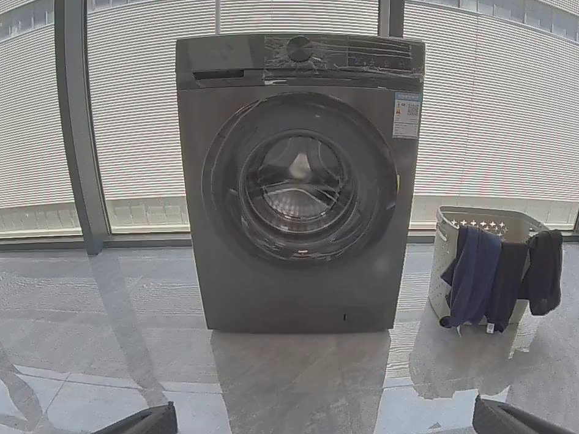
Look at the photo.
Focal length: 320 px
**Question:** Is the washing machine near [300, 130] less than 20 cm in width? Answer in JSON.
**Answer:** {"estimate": false}

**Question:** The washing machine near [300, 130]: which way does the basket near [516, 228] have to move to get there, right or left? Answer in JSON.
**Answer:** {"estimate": "left"}

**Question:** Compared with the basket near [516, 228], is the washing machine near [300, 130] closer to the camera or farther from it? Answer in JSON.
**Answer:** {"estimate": "closer"}

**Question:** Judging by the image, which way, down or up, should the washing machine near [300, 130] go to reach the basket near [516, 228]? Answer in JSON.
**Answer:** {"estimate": "down"}

